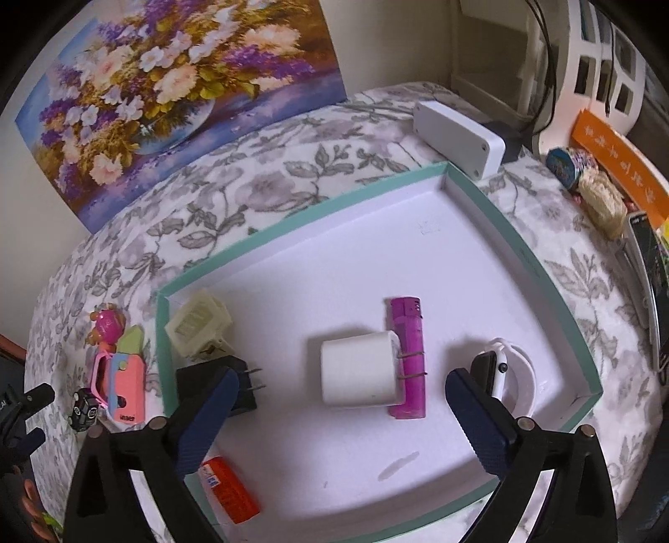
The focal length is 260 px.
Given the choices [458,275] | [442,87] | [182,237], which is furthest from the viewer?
[442,87]

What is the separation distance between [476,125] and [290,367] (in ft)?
0.93

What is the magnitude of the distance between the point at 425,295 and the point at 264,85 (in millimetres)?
374

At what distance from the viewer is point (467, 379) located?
91mm

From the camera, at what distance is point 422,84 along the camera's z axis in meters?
0.34

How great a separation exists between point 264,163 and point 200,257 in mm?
143

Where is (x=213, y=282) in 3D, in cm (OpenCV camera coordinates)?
(-11.3, -1.1, 21.3)

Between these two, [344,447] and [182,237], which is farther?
[182,237]

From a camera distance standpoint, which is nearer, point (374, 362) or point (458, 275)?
point (374, 362)

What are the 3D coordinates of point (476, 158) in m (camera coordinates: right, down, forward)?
(0.135, -0.133, 0.199)

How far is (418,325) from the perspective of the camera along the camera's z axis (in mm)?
160

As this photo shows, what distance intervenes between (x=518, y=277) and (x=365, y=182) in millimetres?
168

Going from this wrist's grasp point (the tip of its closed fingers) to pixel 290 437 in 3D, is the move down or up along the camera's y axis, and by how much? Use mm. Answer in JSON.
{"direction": "down", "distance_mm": 61}

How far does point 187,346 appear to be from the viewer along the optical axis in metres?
0.17

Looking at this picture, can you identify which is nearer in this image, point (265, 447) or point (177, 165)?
point (265, 447)

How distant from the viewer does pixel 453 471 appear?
0.12 meters

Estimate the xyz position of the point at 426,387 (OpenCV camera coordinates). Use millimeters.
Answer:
(57, 60, 152)

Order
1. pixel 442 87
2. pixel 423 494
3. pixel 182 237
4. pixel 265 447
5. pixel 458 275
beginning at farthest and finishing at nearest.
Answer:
pixel 442 87
pixel 182 237
pixel 458 275
pixel 265 447
pixel 423 494

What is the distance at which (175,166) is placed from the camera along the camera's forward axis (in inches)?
13.28

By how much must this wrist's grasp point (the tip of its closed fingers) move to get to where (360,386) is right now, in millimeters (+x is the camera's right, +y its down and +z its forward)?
(11, 14, 5)

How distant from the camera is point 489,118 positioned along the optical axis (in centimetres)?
27.3

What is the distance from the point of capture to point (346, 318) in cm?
18.2

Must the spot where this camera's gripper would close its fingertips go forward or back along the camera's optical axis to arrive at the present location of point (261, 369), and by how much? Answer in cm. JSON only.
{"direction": "forward", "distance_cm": 4.7}

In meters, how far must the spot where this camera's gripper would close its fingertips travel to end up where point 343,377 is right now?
0.01

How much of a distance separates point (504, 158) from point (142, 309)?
17.50 inches

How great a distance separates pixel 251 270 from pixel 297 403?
11.9 centimetres

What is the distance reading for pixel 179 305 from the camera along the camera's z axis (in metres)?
0.21
